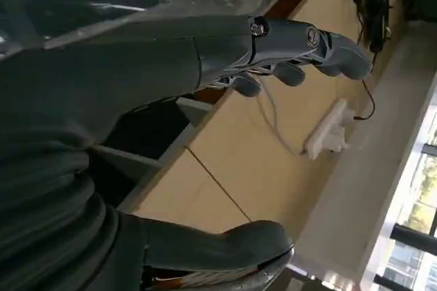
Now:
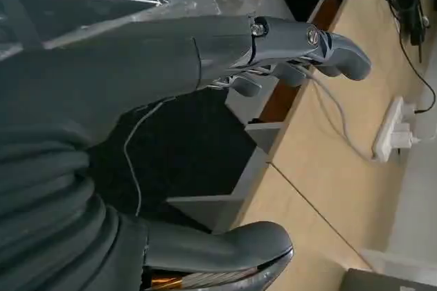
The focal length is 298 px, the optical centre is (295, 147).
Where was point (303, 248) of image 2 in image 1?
[209, 229]
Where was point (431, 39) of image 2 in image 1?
[391, 50]
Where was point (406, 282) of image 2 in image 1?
[298, 275]
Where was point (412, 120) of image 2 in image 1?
[349, 125]
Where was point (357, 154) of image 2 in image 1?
[285, 148]
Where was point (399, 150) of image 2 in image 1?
[331, 149]
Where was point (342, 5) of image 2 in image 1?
out of view
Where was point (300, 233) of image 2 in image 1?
[208, 216]
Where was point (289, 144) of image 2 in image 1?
[212, 131]
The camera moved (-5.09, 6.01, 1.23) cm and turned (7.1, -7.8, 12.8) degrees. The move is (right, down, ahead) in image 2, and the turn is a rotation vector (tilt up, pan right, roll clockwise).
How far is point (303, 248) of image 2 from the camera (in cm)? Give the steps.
Match in image 1: (209, 229)
Lens distortion: small
Without the rotation = (209, 229) rotated by (-7.1, 7.8, -12.8) degrees = (273, 281)
Shift in y = 281 - 248 = 33 px
Pixels from centre = 281 - 147 = 134 px
Depth = (focal length * move down - pixels from centre * move ahead) / shift = (298 * 6.01 - 134 * 1.23) / 33 = (1790.98 - 164.82) / 33 = 1626.16 / 33 = 49.3 cm
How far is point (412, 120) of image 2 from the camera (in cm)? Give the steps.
Match in image 1: (349, 125)
Lens distortion: small
Without the rotation = (349, 125) rotated by (-7.1, 7.8, -12.8) degrees = (389, 145)
Shift in y = 145 - 120 = 25 px
Pixels from centre = 145 - 147 = -2 px
Depth = (focal length * move down - pixels from centre * move ahead) / shift = (298 * 6.01 - (-2) * 1.23) / 25 = (1790.98 - (-2.46)) / 25 = 1793.44 / 25 = 71.7 cm
